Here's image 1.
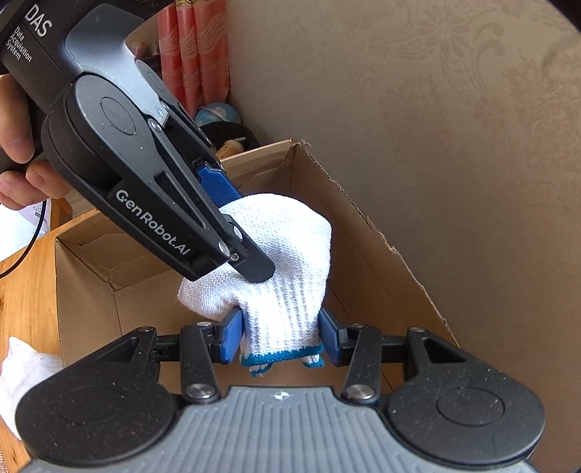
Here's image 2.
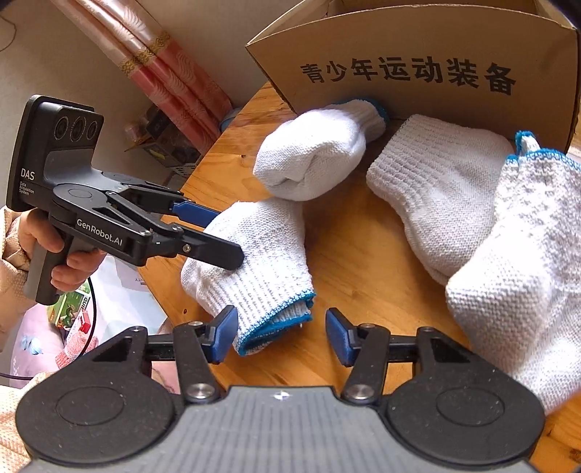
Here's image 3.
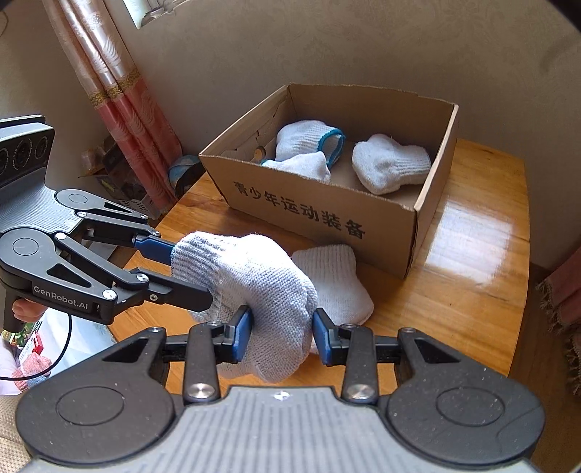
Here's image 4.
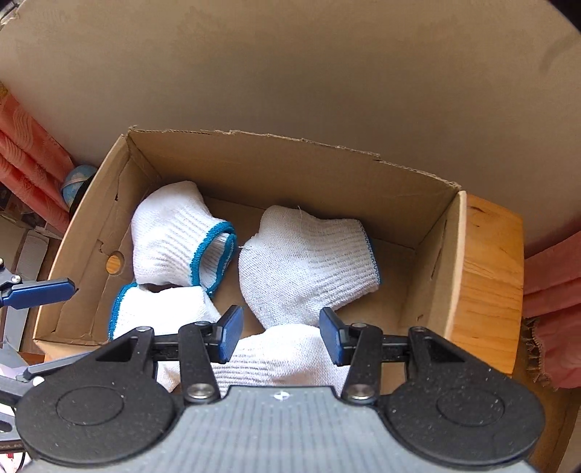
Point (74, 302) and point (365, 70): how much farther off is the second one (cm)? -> 11.4
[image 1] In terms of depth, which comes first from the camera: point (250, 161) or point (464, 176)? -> point (250, 161)
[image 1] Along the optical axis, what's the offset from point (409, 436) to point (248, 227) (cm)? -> 12.2
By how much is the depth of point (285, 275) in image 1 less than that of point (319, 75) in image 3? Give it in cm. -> 44.3
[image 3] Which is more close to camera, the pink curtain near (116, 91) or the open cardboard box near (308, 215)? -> open cardboard box
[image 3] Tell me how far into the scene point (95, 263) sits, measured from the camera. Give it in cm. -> 12.4
